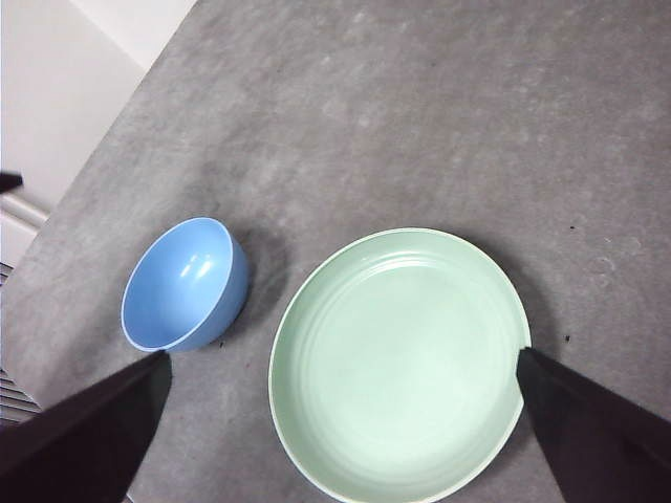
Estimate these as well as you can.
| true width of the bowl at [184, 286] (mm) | 132 |
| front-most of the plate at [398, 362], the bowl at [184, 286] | plate |
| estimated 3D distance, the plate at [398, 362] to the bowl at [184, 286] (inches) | 10 |
